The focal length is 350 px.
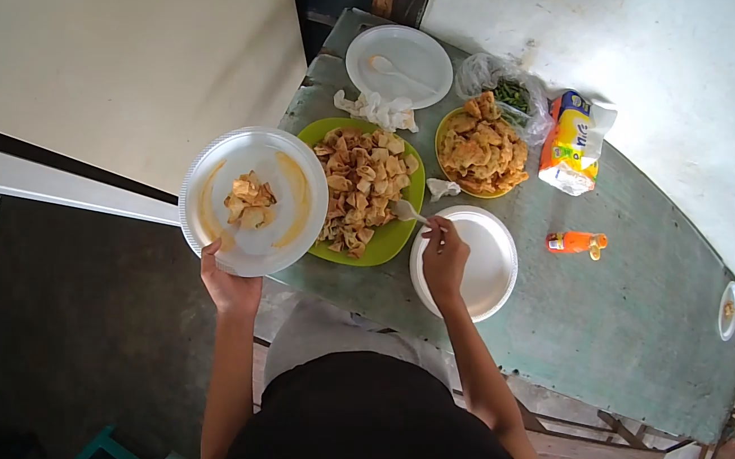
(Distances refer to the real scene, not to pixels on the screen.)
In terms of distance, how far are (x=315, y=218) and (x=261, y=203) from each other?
0.076 meters

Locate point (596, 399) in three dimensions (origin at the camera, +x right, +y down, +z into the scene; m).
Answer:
(0.571, 0.387, 0.633)

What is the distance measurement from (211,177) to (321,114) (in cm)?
25.6

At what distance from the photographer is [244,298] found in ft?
1.402

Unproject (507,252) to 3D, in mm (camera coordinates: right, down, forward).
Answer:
(264, 38, 614)

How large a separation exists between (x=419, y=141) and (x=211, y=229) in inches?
16.03

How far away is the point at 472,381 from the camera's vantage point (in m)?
0.401

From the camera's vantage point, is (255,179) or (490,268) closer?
(255,179)

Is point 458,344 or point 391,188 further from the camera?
point 391,188

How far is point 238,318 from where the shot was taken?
413mm

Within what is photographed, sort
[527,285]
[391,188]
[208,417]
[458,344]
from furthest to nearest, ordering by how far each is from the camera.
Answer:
[527,285] > [391,188] > [458,344] > [208,417]

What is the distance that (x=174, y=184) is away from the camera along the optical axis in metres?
0.448

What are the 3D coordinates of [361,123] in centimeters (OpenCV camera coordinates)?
(-0.8, -18.9, 60.0)

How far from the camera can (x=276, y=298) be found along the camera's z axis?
1.295 metres

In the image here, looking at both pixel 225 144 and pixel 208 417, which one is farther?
pixel 225 144

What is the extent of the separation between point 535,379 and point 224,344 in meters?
0.615

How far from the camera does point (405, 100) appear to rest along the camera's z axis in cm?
58.7

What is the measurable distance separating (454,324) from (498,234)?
0.798ft

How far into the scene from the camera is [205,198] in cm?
45.7

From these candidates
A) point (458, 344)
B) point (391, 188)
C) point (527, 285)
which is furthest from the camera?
point (527, 285)

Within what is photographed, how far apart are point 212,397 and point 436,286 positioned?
33.9 cm

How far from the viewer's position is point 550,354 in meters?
0.633

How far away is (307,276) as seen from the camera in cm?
60.3
